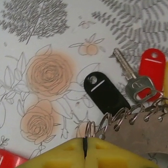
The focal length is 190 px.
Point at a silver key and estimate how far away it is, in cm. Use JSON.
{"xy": [139, 85], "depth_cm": 16.0}
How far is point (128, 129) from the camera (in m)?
0.124
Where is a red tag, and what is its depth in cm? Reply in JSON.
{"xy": [153, 66], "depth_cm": 16.7}
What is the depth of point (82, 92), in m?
0.158
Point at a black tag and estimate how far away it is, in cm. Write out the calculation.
Position in the image: (102, 90)
Opposite edges: (88, 74), (118, 111)
Apparent size = √((118 − 88)² + (111 − 74)²) = 48 px
Real size ≈ 3.9 cm
Depth = focal length × real size / apparent size = 190 × 3.9 / 48 = 15.4 cm
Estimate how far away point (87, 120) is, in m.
0.153
